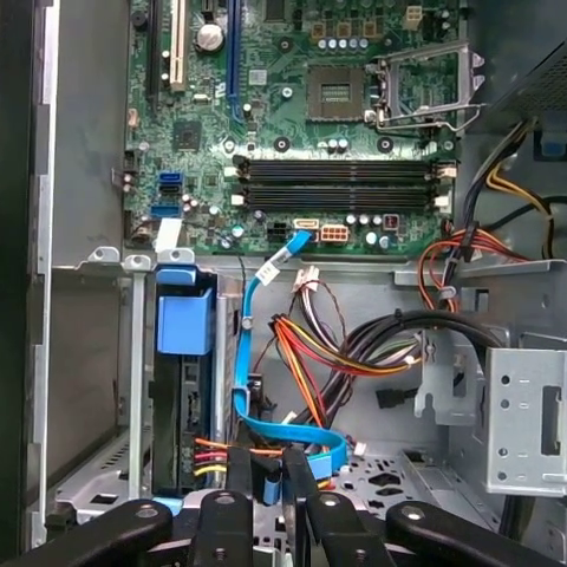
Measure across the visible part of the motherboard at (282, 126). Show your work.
Physical span ≈ 23.9 cm
Edges: (128, 123), (456, 130)
Span in the image = sqrt((456 - 128)^2 + (130 - 123)^2) = 328 px
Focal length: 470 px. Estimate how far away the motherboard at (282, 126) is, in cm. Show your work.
Depth = focal length * physical span / span in the image = 470 * 23.9 / 328 = 34.2 cm
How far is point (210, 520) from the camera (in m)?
0.10
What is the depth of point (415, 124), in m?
0.32
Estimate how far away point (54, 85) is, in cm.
20.8
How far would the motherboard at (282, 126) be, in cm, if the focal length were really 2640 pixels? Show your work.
Depth = focal length * physical span / span in the image = 2640 * 23.9 / 328 = 192.4 cm
